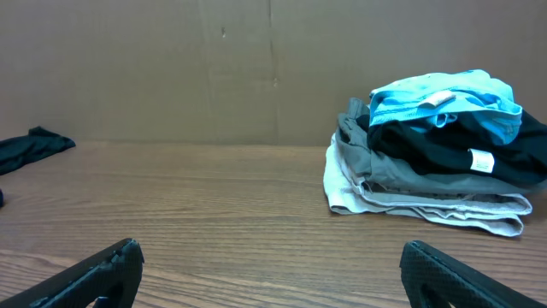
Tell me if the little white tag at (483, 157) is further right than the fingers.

yes

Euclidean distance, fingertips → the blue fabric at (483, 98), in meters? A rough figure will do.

The fingertips are 0.40 meters from the blue fabric at (483, 98).

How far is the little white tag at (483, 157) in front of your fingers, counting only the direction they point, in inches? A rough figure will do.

The little white tag at (483, 157): 10 inches.

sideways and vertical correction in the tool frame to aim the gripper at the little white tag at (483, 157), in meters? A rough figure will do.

In gripper coordinates, pointing the fingers straight at the little white tag at (483, 157) calls for a shift of 0.28 meters to the right and 0.09 meters down.

